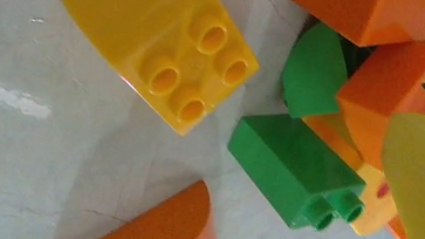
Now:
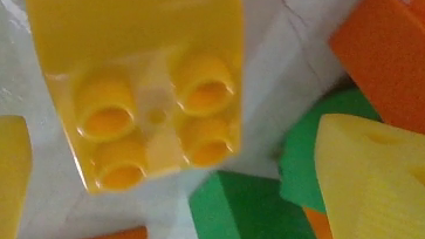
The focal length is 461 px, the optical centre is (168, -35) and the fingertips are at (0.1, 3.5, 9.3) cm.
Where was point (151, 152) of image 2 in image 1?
[203, 89]
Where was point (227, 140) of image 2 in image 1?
[244, 59]
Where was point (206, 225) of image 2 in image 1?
[247, 153]
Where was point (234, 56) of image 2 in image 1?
[221, 13]
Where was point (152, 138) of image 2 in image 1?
[201, 81]
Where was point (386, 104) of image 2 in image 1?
[337, 23]
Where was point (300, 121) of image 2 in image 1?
[288, 60]
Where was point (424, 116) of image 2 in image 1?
[358, 19]
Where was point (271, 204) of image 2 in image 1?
[287, 134]
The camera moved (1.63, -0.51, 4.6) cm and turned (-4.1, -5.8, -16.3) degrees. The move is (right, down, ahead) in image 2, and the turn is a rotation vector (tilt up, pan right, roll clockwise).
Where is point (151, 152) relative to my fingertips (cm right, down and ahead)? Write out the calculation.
Match in image 1: (203, 89)
Lens distortion: small
Corrected for the turn = (203, 89) rotated by (4.1, 5.8, 16.3) degrees = (217, 67)
Parallax in y = 67 - 152 = -85 px
Pixels from centre = 67 - (-35) = 102 px
Depth = (focal length * move down - pixels from centre * move ahead) / parallax = (461 * (-0.51) - 102 * 4.6) / (-85) = (-235.11 - 469.2) / (-85) = -704.31 / (-85) = 8.3 cm
Right of the camera = (x - centre x) * depth / focal length = (151 - 168) * 8.3 / 461 = -0.3 cm
Down from the camera = (y - centre y) * depth / focal length = (152 - (-35)) * 8.3 / 461 = 3.4 cm
Offset = (right, down, depth) - fingertips = (-0.3, 3.4, 8.3) - (0.1, 3.5, 9.3) = (-0.4, -0.1, -1.0) cm
Between the fingers? yes
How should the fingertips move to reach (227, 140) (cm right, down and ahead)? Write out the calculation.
Match in image 1: (244, 59)
Lens distortion: small
Corrected for the turn = (244, 59) rotated by (4.1, 5.8, 16.3) degrees = (266, 51)
Parallax in y = 51 - 140 = -89 px
Pixels from centre = 51 - (-35) = 86 px
Depth = (focal length * move down - pixels from centre * move ahead) / parallax = (461 * (-0.51) - 86 * 4.6) / (-89) = (-235.11 - 395.6) / (-89) = -630.71 / (-89) = 7.1 cm
Right of the camera = (x - centre x) * depth / focal length = (227 - 168) * 7.1 / 461 = 0.9 cm
Down from the camera = (y - centre y) * depth / focal length = (140 - (-35)) * 7.1 / 461 = 2.7 cm
Offset = (right, down, depth) - fingertips = (0.9, 2.7, 7.1) - (0.1, 3.5, 9.3) = (0.8, -0.8, -2.2) cm
Between the fingers? maybe
